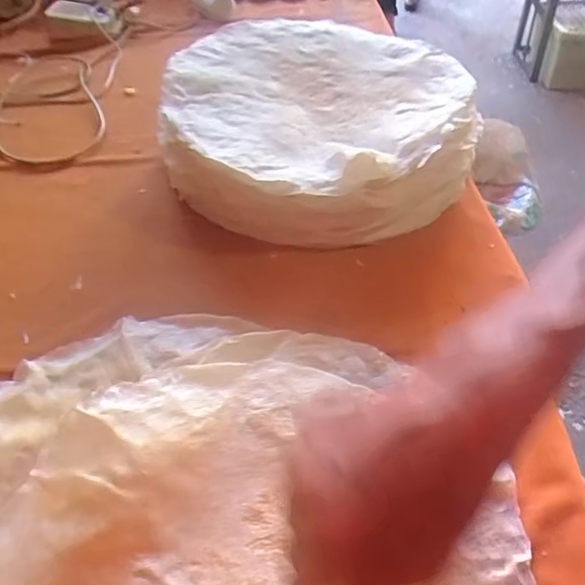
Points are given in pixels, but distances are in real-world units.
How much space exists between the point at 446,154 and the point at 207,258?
0.28 metres

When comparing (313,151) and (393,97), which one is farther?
(393,97)

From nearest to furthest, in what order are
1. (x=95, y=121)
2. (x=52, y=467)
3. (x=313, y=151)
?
(x=52, y=467) → (x=313, y=151) → (x=95, y=121)

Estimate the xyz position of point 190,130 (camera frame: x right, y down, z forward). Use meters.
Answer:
(-0.114, -0.181, 0.602)

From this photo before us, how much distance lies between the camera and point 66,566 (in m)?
0.36

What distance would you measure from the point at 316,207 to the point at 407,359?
18.1 cm

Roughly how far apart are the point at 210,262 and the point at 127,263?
0.326ft

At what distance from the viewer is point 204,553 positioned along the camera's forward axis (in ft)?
1.24

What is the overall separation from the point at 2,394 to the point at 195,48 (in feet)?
1.67

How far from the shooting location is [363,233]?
58.5 centimetres

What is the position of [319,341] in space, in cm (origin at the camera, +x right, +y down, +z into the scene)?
(2.5, 4.5, 50.0)

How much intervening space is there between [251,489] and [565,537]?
0.747 feet

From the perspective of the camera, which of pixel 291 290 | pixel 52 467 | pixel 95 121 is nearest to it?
pixel 52 467

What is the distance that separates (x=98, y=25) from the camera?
1075mm

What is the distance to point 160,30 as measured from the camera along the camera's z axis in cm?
106.7

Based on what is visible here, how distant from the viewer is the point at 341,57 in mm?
750

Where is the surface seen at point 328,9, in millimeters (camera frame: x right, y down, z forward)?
(84, -663, 1264)

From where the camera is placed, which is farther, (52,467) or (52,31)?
(52,31)

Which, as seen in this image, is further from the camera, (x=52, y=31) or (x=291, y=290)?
(x=52, y=31)

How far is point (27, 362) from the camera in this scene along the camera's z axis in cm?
49.6

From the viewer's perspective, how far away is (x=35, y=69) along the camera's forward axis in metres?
0.96

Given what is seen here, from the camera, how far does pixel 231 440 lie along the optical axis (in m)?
0.43

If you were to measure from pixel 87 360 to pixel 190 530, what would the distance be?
0.19m
